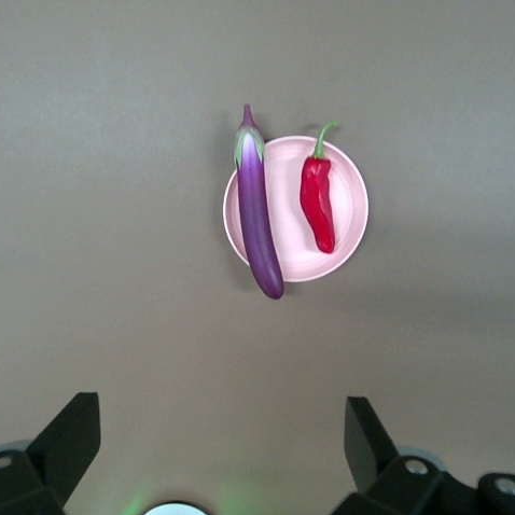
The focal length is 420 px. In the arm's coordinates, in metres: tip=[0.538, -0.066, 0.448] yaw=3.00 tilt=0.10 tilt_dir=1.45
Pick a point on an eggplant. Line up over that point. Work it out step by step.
Eggplant: at (256, 221)
Where the gripper would land: (241, 251)
Error right in the picture ≈ 0.023 m
Error up in the picture ≈ 0.046 m
Picture right, in the arm's axes = (cos(yaw), sin(yaw)) = (cos(3.00), sin(3.00)) = (-0.990, 0.141)
Picture up, in the arm's axes = (-sin(yaw), cos(yaw)) = (-0.141, -0.990)
Move = error right * picture right + error up * picture up = 0.023 * (-0.990, 0.141) + 0.046 * (-0.141, -0.990) = (-0.029, -0.042) m
Target = tip + move = (0.538, -0.066) + (-0.029, -0.042) = (0.509, -0.108) m
Distance to move = sqrt((-0.029)^2 + (-0.042)^2) = 0.051 m
Lined up before moving (within 0.02 m)? 0.051 >= 0.02, so no
